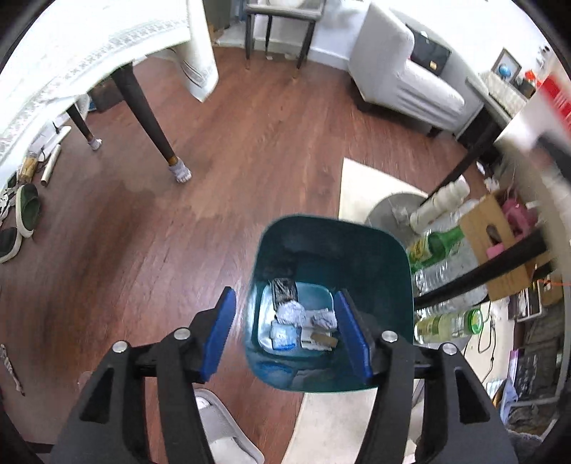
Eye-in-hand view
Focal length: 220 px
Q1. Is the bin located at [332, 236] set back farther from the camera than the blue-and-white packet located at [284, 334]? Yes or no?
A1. no

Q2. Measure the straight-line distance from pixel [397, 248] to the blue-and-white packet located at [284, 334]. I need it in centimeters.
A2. 31.1 centimeters

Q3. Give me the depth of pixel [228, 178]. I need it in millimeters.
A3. 651 millimeters

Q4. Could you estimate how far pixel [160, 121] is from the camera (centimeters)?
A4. 73.1 centimeters

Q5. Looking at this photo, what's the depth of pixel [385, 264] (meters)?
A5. 0.333 meters

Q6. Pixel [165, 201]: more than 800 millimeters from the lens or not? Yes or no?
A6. no

